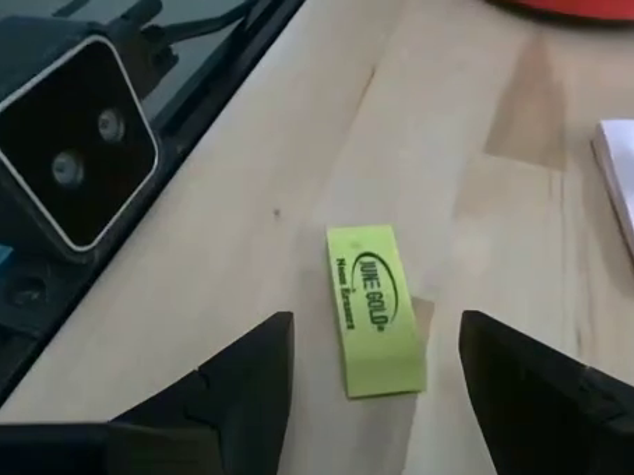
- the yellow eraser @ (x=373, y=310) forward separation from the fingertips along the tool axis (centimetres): 1.2
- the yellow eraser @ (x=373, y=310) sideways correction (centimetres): 0.2 to the left
